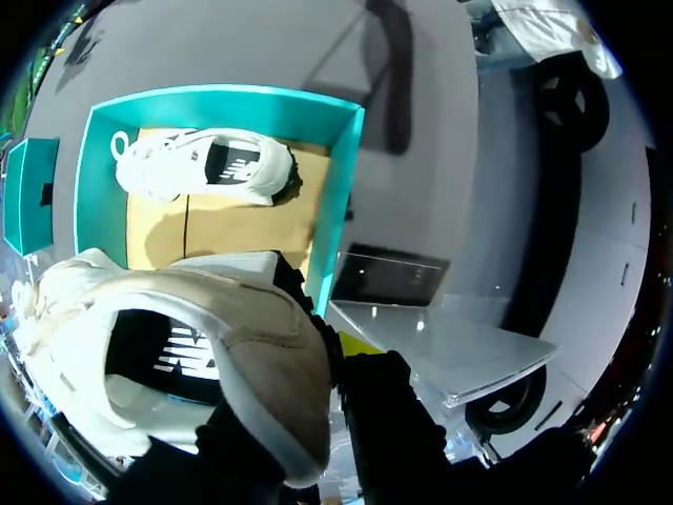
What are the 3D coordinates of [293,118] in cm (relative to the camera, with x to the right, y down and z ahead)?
(-4.0, -15.2, 22.0)

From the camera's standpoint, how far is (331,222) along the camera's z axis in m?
0.22

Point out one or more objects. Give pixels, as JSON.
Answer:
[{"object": "pale beige-and-white sneaker", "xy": [178, 352]}]

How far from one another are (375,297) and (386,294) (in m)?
0.02

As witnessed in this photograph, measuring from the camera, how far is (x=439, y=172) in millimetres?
348

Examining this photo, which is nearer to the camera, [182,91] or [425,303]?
[182,91]

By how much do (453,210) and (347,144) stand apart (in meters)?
0.28

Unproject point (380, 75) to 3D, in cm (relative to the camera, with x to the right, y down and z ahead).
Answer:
(8.9, -30.6, 29.0)

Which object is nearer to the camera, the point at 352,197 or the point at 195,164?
the point at 195,164

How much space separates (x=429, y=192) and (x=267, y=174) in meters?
0.28

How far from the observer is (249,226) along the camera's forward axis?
1.063ft

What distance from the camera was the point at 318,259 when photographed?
0.27 m

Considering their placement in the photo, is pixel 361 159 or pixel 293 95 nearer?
pixel 293 95

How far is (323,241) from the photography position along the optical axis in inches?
9.80

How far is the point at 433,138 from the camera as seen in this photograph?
1.086ft

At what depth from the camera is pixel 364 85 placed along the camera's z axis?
293 mm

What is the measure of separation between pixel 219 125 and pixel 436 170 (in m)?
0.36

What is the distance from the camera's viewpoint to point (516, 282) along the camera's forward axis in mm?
1337
